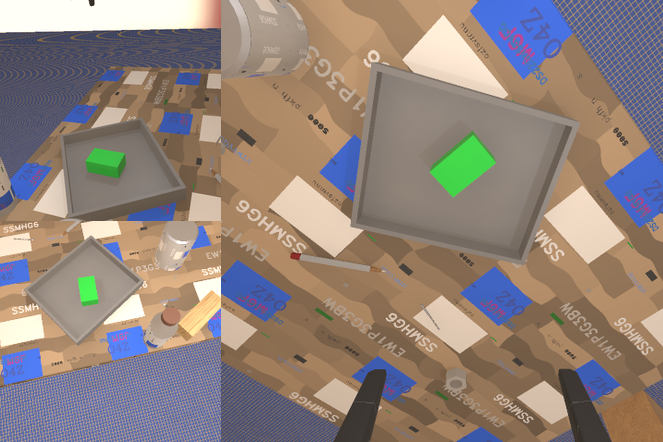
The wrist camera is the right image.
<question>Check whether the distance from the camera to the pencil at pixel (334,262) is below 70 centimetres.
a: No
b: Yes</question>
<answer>b</answer>
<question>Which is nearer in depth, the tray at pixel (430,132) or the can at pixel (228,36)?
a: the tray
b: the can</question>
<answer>b</answer>
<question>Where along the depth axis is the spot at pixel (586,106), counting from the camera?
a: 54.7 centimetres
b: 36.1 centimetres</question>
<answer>b</answer>
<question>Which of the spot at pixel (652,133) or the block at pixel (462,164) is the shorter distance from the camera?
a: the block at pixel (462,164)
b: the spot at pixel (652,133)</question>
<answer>a</answer>
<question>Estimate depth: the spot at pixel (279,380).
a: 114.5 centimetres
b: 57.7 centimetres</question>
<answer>b</answer>
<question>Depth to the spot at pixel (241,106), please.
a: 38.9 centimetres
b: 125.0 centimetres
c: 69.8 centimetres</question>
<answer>a</answer>
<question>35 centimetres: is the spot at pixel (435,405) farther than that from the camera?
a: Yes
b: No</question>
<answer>a</answer>
